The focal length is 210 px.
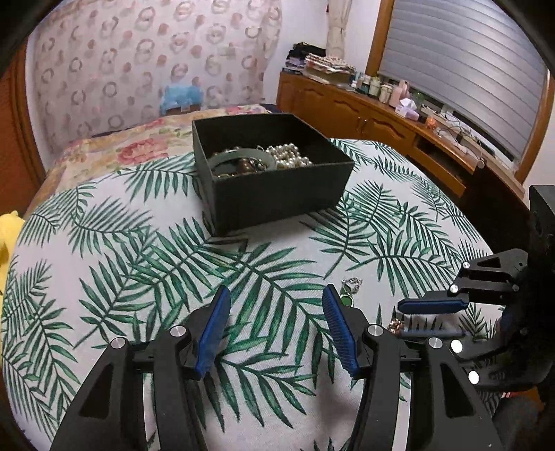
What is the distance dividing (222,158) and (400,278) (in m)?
0.21

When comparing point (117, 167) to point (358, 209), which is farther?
point (117, 167)

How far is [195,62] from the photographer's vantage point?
1.29 m

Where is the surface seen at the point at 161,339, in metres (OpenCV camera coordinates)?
(-0.045, 0.040, 0.067)

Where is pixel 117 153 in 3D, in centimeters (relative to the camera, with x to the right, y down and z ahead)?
(-77.7, -40.2, 76.6)

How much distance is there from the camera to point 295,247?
17.9 cm

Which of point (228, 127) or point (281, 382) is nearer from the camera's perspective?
point (281, 382)

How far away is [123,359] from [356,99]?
160.2 cm

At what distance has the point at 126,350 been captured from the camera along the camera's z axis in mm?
57

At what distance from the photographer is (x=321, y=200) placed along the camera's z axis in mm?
200

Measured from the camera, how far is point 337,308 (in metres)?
0.10

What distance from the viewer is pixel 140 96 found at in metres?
1.25

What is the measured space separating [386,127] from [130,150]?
1.43 meters

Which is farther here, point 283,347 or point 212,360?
point 283,347

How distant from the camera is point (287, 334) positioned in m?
0.13

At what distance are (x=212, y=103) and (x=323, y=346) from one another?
210.0 cm

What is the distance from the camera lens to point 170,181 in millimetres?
213

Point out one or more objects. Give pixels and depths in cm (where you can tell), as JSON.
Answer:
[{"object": "floral cover", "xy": [138, 149], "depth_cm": 79.9}, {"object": "black open box", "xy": [277, 205], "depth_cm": 17.7}, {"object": "green bangle", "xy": [242, 156]}, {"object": "wooden dresser", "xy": [381, 121], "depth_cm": 108.7}, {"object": "round table", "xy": [103, 243], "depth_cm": 14.9}]
